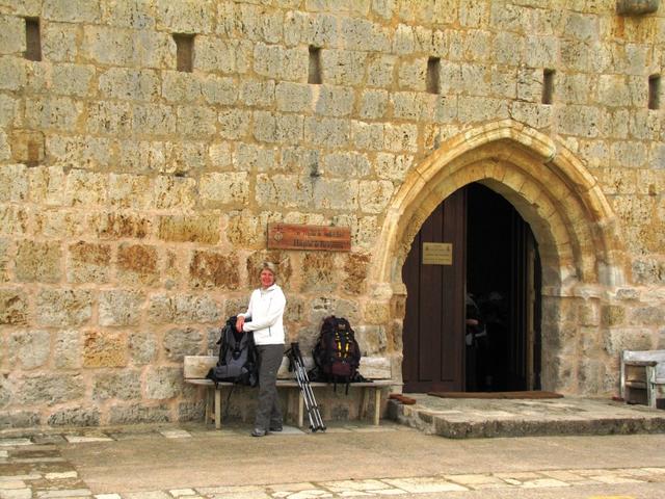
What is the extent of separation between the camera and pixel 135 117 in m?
8.58

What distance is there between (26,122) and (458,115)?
3830mm

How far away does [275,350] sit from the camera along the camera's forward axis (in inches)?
327

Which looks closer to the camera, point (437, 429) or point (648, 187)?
point (437, 429)

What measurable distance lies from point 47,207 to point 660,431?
551 cm

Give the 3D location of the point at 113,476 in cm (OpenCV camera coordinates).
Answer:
(-135, 140, 650)

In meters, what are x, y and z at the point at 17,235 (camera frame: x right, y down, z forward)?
(-2.45, -0.11, 8.18)

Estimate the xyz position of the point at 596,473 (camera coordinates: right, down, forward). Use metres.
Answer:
(1.78, 1.51, 7.08)

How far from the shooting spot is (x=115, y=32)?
27.9ft

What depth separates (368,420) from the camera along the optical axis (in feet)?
30.3

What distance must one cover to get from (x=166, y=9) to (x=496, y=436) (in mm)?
4404

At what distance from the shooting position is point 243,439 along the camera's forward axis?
809 centimetres

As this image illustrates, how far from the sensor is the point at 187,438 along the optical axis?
8055mm

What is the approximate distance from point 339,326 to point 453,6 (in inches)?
125

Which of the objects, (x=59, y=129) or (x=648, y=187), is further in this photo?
(x=648, y=187)

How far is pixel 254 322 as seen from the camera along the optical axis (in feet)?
27.2

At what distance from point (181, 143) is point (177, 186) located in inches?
14.0

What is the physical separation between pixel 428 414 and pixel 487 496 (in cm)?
252

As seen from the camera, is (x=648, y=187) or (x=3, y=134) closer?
(x=3, y=134)

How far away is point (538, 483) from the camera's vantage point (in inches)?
261

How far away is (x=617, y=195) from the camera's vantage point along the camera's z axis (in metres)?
10.2
